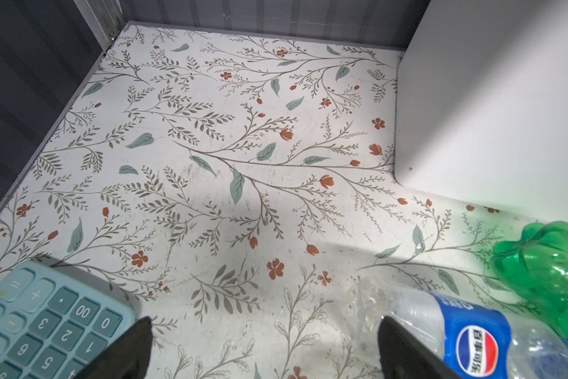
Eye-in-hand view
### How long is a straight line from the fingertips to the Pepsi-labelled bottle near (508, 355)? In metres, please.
0.163

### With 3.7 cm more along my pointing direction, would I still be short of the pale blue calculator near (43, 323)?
yes

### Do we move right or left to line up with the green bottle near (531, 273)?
right

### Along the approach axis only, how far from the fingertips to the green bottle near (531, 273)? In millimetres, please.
67

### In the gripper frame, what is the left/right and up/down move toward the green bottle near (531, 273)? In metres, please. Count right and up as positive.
0.203, -0.035

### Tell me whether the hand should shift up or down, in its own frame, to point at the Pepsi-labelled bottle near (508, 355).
down

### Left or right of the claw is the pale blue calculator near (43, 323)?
left

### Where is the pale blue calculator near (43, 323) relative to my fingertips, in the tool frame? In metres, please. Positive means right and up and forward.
-0.167, -0.069, 0.057

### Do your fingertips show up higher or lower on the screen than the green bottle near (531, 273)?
lower

